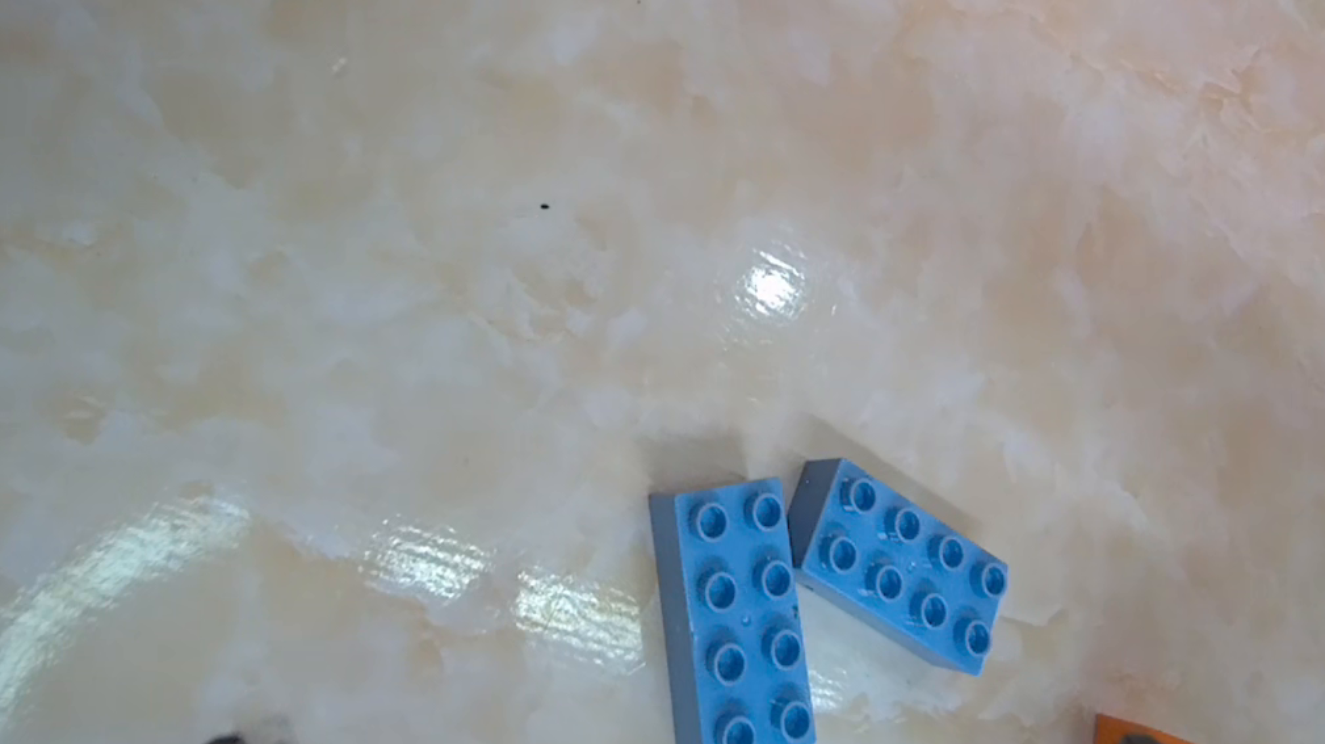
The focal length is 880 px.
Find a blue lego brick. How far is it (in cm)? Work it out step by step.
Position in the image: (743, 717)
Edges: (665, 637), (798, 619)
Size in pixels = √((798 − 665)² + (637 − 619)²) = 134 px
Real size ≈ 3.5 cm
Depth = focal length × real size / size in pixels = 880 × 3.5 / 134 = 23.0 cm
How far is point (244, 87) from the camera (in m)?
0.224
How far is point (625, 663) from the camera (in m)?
0.230
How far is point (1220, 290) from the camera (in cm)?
34.9
